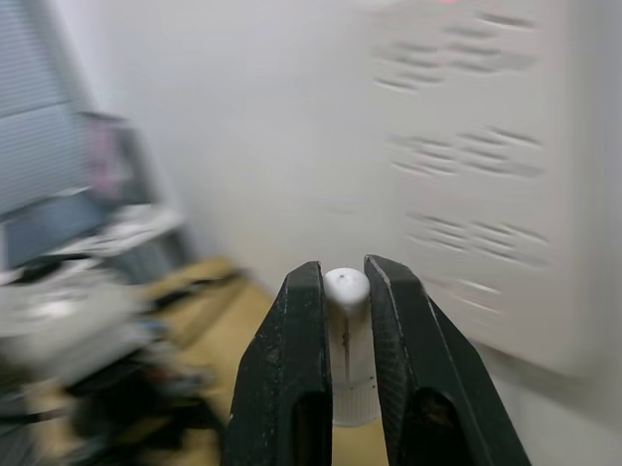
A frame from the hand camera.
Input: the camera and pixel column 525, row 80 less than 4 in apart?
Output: No.
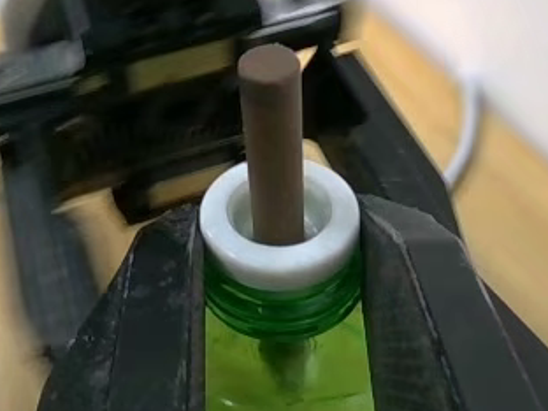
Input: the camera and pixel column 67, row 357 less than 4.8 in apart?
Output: Yes.
